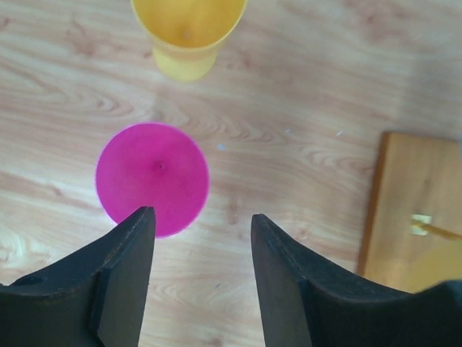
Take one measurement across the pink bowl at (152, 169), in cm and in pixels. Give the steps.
Physical size ~ 8.0 cm
Edges: (100, 158), (206, 196)
Apparent size = sqrt((206 - 100)**2 + (196 - 158)**2) = 113 px
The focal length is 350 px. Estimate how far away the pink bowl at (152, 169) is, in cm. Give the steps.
Depth = focal length * physical size / apparent size = 350 * 8.0 / 113 = 24.8 cm
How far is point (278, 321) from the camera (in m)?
0.092
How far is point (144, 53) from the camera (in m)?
0.400
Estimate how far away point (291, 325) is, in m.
0.078
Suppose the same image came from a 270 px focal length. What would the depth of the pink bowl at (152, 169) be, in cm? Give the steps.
Depth = focal length * physical size / apparent size = 270 * 8.0 / 113 = 19.1 cm
